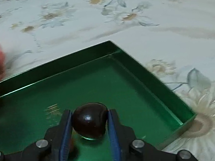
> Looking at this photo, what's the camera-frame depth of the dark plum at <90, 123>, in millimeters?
Close to 105 mm.
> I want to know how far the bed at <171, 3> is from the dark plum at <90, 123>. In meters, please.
Somewhere around 0.48 m.
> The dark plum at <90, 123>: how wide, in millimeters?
25 mm wide.
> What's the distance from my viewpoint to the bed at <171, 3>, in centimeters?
Depth: 42 cm.
